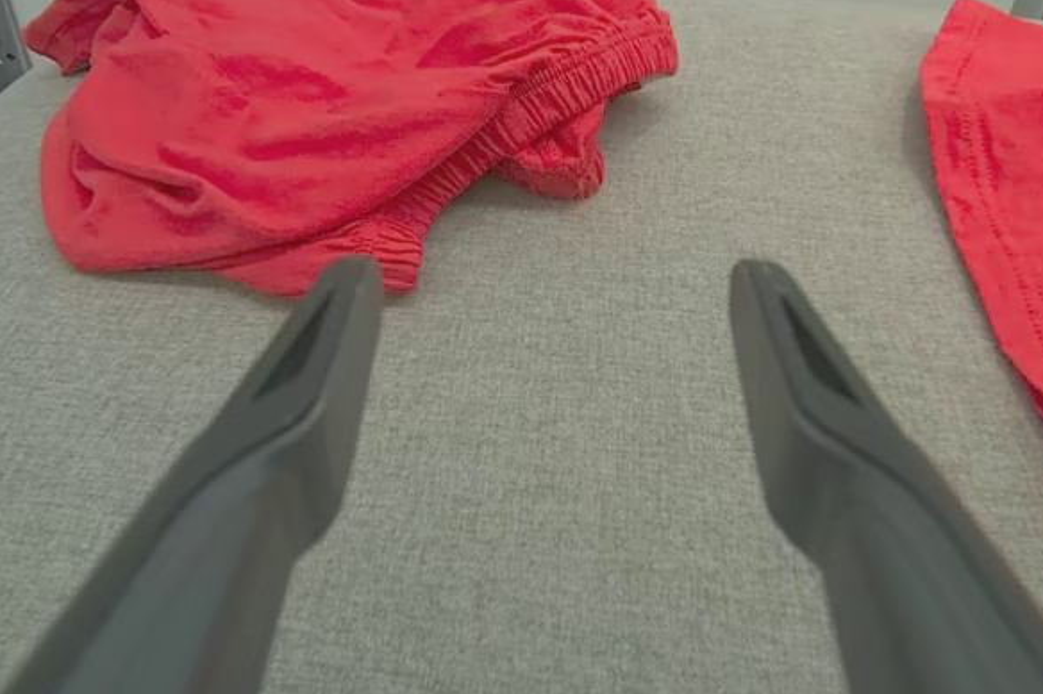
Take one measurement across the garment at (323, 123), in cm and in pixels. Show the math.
True size ≈ 19.4 cm
Endpoints: (44, 149), (608, 98)
Apparent size = √((608 - 44)² + (149 - 98)²) = 566 px
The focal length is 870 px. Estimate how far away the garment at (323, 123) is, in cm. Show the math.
Distance from the camera = focal length · true size / apparent size = 870 · 19.4 / 566 = 29.8 cm
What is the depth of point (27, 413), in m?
0.23
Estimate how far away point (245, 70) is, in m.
0.30
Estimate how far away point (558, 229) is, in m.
0.28
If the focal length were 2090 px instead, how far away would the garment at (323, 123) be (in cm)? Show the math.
Distance from the camera = focal length · true size / apparent size = 2090 · 19.4 / 566 = 71.6 cm
